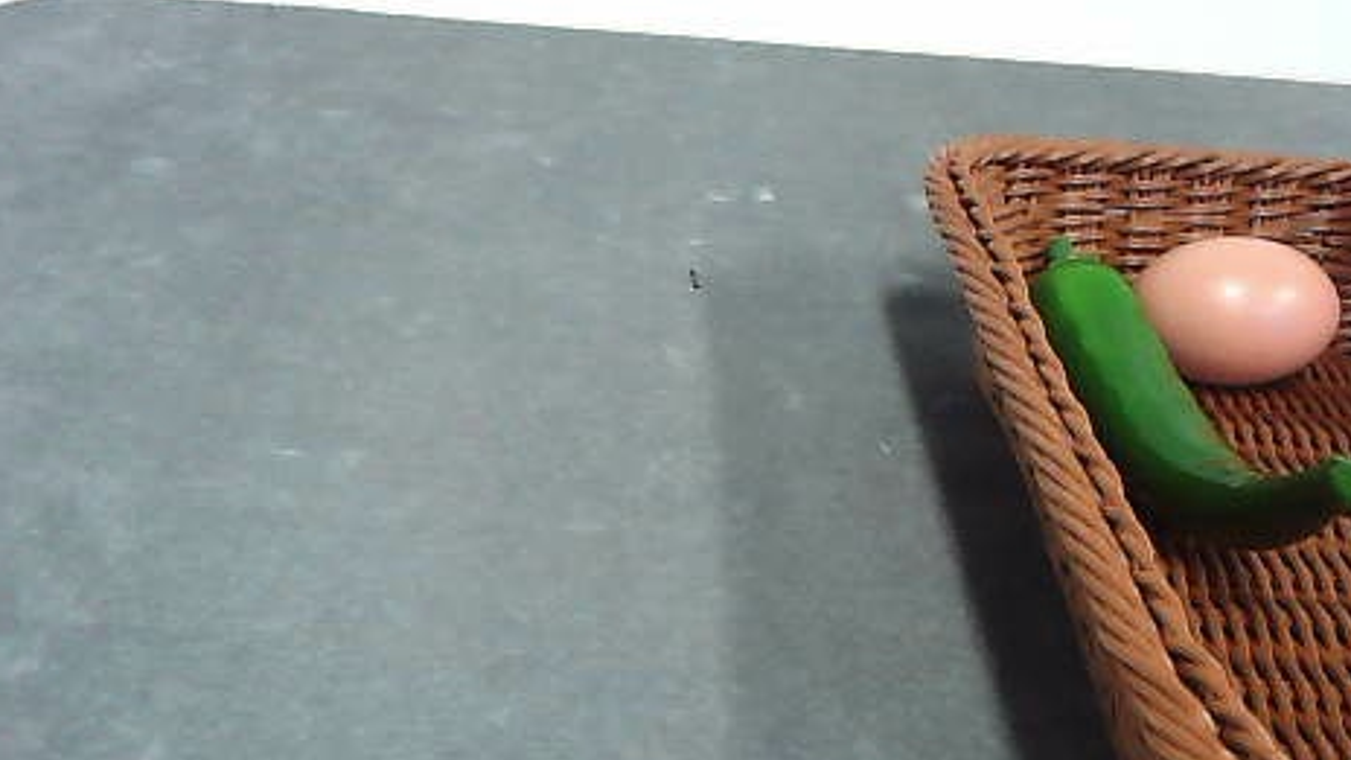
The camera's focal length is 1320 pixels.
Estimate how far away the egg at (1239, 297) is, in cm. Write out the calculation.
Real size ~ 4.5 cm
Edges: (1219, 236), (1267, 382)
Size in pixels = sqrt((1267 - 1219)**2 + (382 - 236)**2) = 154 px
Distance = focal length * real size / size in pixels = 1320 * 4.5 / 154 = 38.6 cm
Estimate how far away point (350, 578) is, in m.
0.318
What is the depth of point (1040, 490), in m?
0.270
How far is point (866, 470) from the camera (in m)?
0.370
